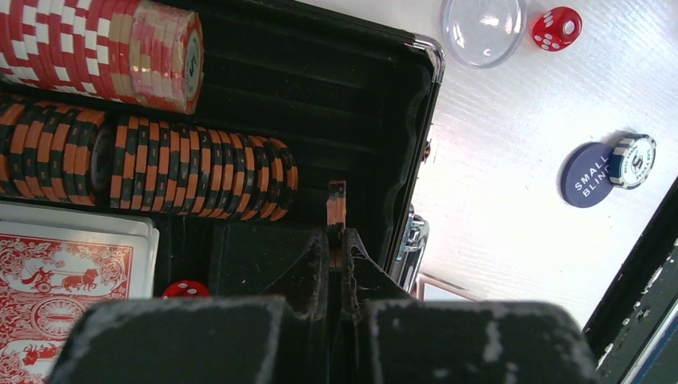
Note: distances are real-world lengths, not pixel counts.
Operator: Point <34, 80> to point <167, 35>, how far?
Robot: 1.9 inches.
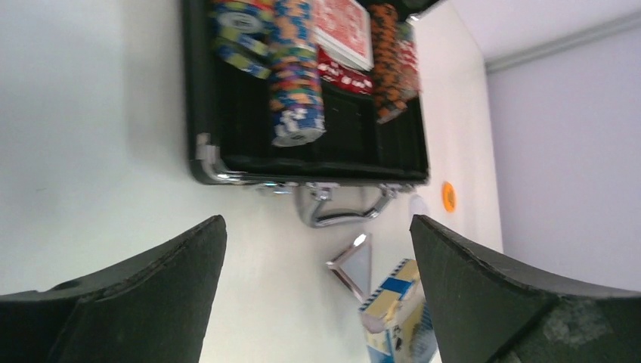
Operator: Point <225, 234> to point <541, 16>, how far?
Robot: 34.9 inches.
